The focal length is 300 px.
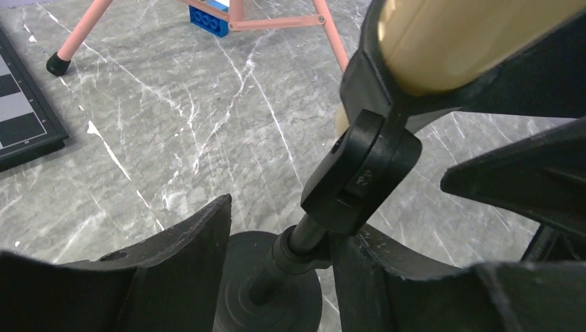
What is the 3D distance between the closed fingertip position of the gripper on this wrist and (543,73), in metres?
0.156

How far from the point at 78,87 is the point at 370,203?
1.358 ft

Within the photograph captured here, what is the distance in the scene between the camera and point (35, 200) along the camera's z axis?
0.906 ft

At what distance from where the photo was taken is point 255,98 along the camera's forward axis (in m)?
0.412

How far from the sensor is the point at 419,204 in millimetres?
355

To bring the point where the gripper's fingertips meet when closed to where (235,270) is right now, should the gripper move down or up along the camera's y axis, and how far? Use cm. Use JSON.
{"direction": "down", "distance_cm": 7.2}

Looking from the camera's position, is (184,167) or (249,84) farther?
(249,84)

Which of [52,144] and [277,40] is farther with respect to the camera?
[277,40]

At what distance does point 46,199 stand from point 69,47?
0.626 ft

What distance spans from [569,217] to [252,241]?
8.95 inches

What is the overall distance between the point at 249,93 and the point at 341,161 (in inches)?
13.90

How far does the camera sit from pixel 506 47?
7.2 centimetres

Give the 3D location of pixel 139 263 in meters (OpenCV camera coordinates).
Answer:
(-0.035, 0.022, 0.069)

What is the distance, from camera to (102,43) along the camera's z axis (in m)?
0.423

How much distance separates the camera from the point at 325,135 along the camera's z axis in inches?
15.51

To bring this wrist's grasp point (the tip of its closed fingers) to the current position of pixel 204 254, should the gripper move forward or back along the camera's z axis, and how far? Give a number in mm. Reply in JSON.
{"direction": "back", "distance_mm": 45}

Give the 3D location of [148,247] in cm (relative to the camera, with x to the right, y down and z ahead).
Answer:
(-4.0, 2.2, 8.3)

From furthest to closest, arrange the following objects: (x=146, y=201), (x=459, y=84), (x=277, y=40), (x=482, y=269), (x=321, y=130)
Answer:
(x=277, y=40), (x=321, y=130), (x=146, y=201), (x=459, y=84), (x=482, y=269)

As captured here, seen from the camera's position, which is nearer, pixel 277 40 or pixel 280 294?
pixel 280 294

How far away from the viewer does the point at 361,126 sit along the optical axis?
0.278 ft

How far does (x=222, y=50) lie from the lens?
0.464 m

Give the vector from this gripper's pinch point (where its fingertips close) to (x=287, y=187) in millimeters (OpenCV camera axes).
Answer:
(0, 5, 186)

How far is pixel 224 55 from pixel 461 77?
43.1 cm

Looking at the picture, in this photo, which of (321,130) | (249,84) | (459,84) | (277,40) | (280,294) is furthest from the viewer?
(277,40)

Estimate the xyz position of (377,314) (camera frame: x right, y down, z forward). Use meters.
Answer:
(0.019, 0.032, 0.065)

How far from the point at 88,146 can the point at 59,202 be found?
68 mm

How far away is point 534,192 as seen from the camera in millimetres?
117
